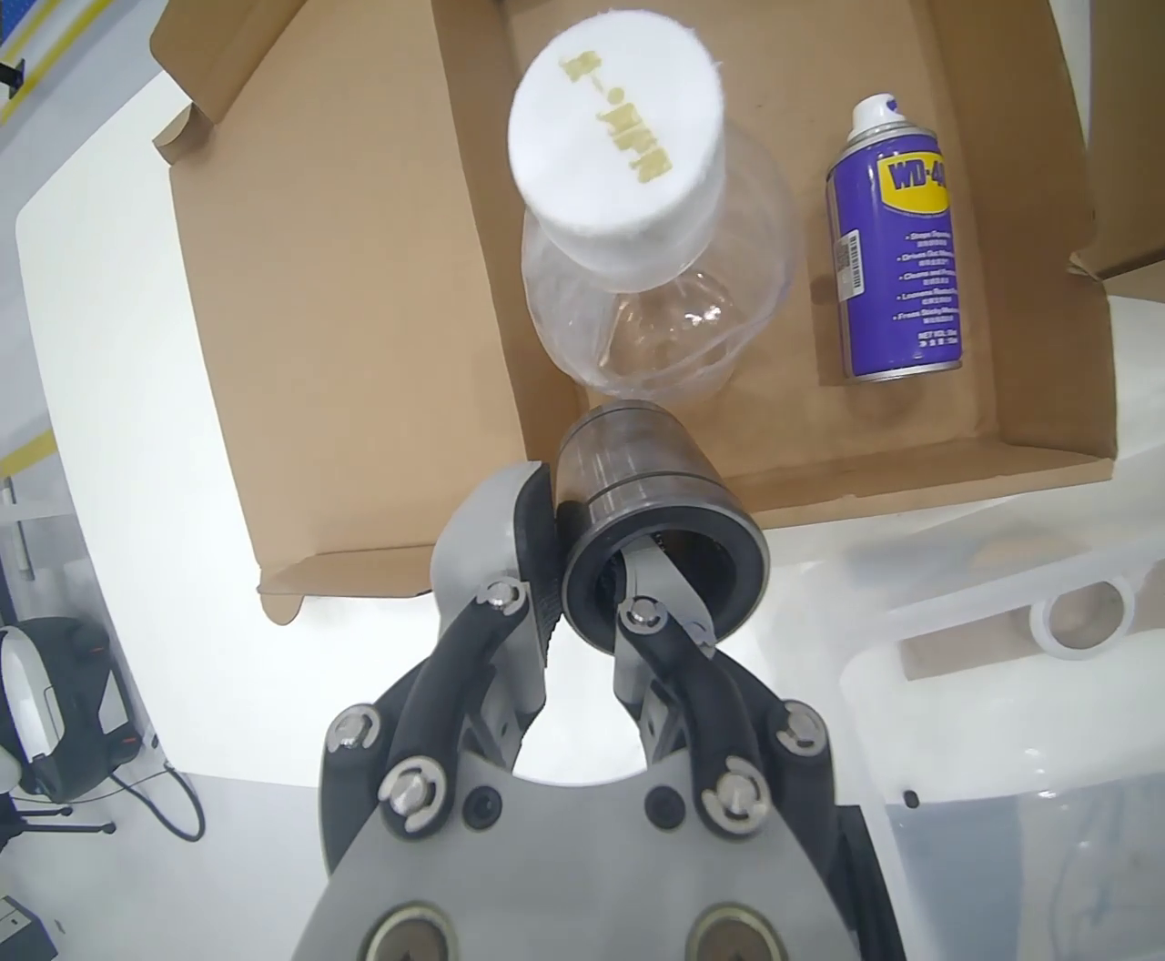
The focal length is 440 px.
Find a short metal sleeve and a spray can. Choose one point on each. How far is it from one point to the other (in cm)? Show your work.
Short metal sleeve: at (638, 482), depth ~ 11.6 cm
Spray can: at (896, 263), depth ~ 16.0 cm
Gap across the image ~ 13.8 cm
Depth gap = 16.0 - 11.6 = 4.4 cm
Distance = sqrt(gap across the image**2 + depth gap**2) = sqrt(13.8**2 + 4.4**2) = 14.5 cm
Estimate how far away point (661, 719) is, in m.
0.083
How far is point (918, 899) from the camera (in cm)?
24.3
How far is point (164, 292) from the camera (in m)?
0.318
